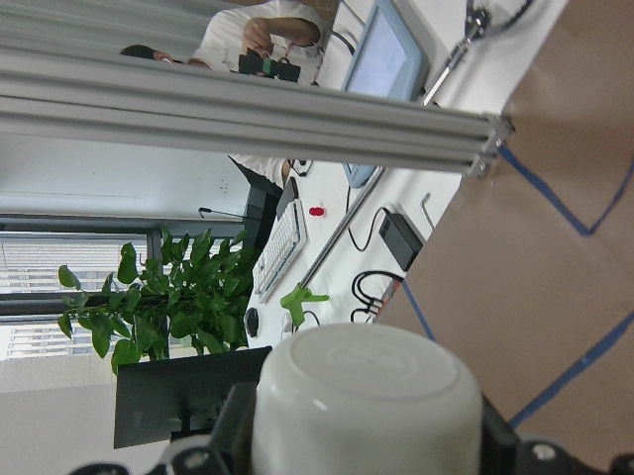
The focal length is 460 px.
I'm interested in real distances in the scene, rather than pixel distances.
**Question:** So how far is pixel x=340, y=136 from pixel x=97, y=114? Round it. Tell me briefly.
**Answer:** 20 cm

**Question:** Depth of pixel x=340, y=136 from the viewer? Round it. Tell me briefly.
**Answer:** About 42 cm from the camera.

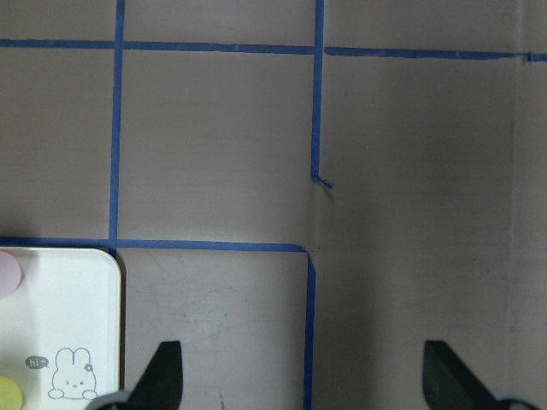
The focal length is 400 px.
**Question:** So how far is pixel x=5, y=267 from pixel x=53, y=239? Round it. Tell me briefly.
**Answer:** 6 cm

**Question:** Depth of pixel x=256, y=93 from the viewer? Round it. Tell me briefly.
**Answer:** About 48 cm from the camera.

